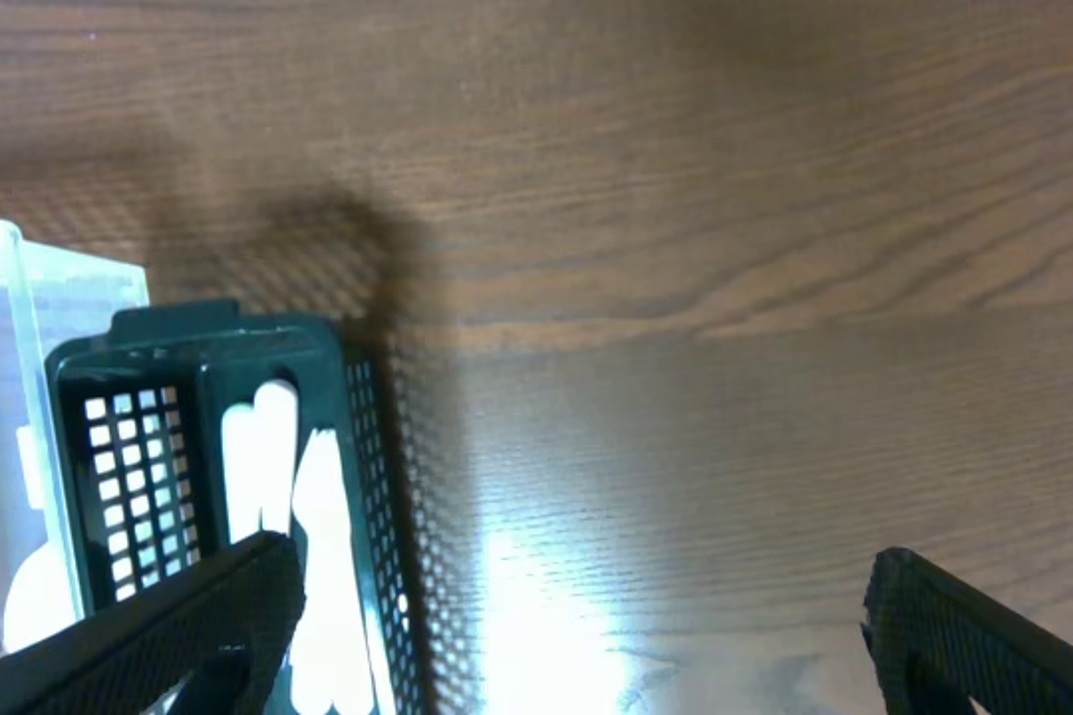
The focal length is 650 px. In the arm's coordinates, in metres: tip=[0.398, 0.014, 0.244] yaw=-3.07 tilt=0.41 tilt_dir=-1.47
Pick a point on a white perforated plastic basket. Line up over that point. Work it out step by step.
White perforated plastic basket: at (38, 294)
Going straight down, the gripper lands at: (587, 411)
Error right in the image ≈ -0.233 m
Error up in the image ≈ 0.057 m
Image right, in the arm's axes = (cos(yaw), sin(yaw)) = (cos(-3.07), sin(-3.07)) = (-0.997, -0.072)
Image up, in the arm's axes = (-sin(yaw), cos(yaw)) = (0.072, -0.997)
Move = error right × image right + error up × image up = -0.233 × (-0.997, -0.072) + 0.057 × (0.072, -0.997) = (0.236, -0.040) m
New position = tip + move = (0.398, 0.014) + (0.236, -0.040) = (0.634, -0.026) m
Length of the move = √(0.236² + (-0.040)²) = 0.239 m
Already lined up (within 0.02 m)? 0.239 ≥ 0.02, so no
